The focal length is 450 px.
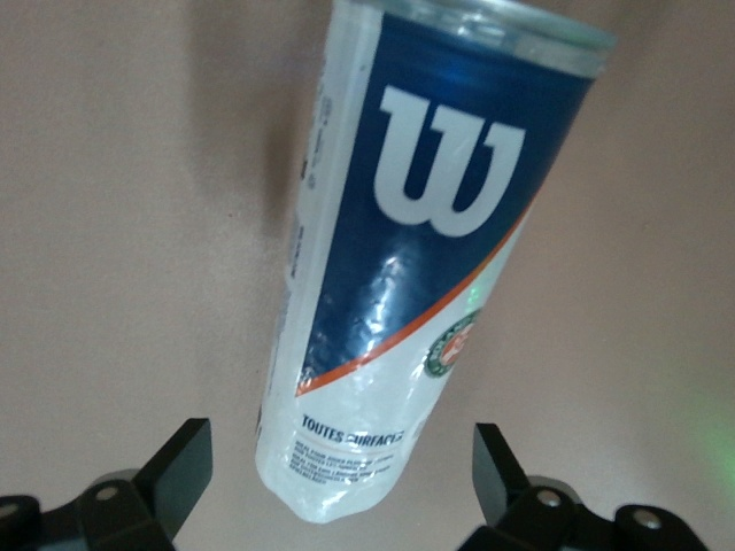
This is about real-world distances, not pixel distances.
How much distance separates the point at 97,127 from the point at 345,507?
0.182 metres

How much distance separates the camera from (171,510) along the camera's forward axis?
0.398 feet

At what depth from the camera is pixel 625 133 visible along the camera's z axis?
0.179 metres

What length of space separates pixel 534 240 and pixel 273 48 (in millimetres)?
136

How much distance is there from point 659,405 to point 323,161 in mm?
283

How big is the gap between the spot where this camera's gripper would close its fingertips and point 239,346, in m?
0.094

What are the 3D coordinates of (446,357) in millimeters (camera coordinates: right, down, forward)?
(25, 26, 149)

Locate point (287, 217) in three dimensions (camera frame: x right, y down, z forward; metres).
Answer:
(-0.036, -0.027, 0.191)

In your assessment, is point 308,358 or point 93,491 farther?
point 308,358

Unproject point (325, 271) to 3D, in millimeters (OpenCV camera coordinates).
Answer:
(-13, -3, 130)

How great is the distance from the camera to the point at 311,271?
5.28 inches

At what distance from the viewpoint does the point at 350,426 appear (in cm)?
15.9

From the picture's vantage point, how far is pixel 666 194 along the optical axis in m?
0.196

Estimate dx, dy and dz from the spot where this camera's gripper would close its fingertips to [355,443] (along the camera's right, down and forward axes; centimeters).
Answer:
(0.5, -0.2, 0.0)

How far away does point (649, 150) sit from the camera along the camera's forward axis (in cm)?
18.4

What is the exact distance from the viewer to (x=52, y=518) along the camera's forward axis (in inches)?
4.00

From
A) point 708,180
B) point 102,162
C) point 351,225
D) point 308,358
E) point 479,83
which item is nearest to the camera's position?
point 479,83

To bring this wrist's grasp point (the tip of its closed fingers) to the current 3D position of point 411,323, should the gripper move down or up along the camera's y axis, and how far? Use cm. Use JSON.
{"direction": "up", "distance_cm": 5.0}

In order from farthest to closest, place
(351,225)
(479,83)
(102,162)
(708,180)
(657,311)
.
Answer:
(657,311) → (708,180) → (102,162) → (351,225) → (479,83)

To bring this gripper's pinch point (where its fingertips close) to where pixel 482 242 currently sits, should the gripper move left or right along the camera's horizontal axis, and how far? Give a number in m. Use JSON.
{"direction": "right", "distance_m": 0.040}

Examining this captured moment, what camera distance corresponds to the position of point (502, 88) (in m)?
0.094

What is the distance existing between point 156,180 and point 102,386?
0.133m

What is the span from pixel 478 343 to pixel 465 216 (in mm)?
144

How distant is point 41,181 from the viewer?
0.575 ft

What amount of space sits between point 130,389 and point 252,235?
12.6 centimetres

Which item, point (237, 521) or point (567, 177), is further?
point (237, 521)
